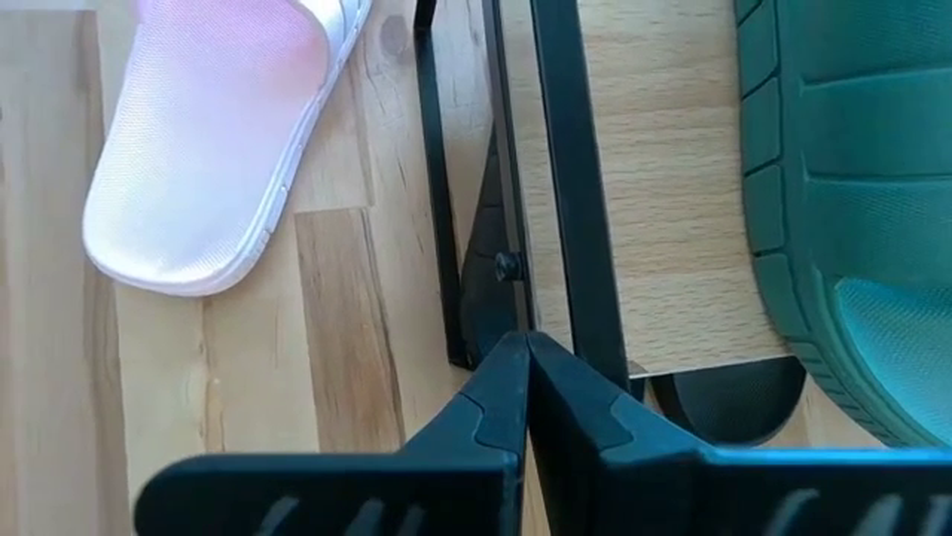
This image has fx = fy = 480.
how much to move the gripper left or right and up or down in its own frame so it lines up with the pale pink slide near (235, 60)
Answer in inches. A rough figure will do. Move 5 inches left and 3 inches up.
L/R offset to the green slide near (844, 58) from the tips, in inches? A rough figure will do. Estimate: 3 inches right.
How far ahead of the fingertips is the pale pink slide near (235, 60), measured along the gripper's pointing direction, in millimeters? About 171 millimeters.
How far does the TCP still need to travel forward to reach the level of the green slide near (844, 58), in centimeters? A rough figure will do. 4 centimeters along the approach axis.
